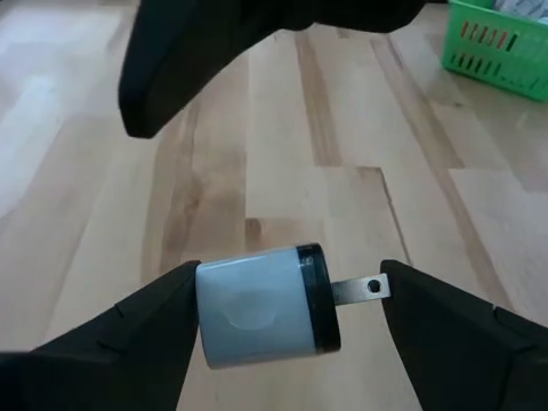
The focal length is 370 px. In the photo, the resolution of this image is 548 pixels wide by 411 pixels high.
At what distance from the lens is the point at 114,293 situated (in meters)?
0.174

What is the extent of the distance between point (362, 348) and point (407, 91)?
22.3 cm

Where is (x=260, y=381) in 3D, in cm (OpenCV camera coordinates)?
(-0.6, 7.3, 15.3)

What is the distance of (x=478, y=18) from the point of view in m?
0.287

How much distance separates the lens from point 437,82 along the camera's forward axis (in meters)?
0.319

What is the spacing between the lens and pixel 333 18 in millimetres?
122

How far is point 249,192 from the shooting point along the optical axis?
223 millimetres

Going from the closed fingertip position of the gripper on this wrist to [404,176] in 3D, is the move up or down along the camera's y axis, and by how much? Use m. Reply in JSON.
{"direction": "up", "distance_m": 0.039}

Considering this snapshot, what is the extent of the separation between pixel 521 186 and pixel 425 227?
8.0 centimetres

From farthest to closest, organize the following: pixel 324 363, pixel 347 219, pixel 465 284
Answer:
pixel 347 219 → pixel 465 284 → pixel 324 363

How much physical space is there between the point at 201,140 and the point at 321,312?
187mm

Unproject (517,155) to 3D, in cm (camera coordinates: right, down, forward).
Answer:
(16.8, -3.4, 26.0)

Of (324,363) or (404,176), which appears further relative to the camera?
(404,176)

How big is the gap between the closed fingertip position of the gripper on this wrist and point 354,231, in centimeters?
10.6

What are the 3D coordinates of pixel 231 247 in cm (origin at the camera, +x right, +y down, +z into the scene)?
(-2.3, 2.2, 19.6)

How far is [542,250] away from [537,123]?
128mm

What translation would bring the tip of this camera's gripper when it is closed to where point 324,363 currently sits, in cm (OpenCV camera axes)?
(1.6, 4.8, 5.0)

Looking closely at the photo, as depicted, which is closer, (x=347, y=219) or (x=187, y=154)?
(x=347, y=219)

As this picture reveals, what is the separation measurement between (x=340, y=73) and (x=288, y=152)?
11.6 centimetres

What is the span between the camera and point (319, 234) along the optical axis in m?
0.205

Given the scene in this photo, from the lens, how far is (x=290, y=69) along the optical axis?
12.65 inches

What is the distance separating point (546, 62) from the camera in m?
0.282

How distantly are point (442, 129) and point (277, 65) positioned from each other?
0.146m

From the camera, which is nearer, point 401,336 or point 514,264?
point 401,336

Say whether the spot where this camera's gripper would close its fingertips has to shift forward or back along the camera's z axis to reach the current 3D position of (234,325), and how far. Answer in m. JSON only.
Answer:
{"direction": "back", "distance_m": 0.020}

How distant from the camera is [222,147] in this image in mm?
248

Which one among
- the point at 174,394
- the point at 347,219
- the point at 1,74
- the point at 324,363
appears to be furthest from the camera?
the point at 1,74
